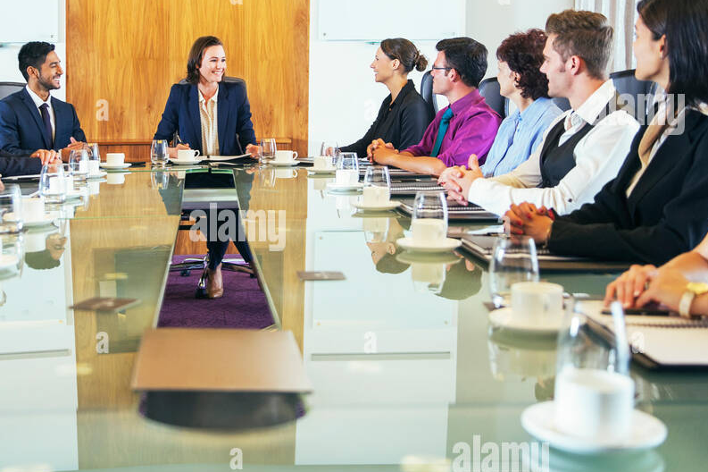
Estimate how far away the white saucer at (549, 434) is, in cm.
93.2
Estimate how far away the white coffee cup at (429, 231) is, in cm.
212.3
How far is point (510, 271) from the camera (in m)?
1.483
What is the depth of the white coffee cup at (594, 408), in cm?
92.9
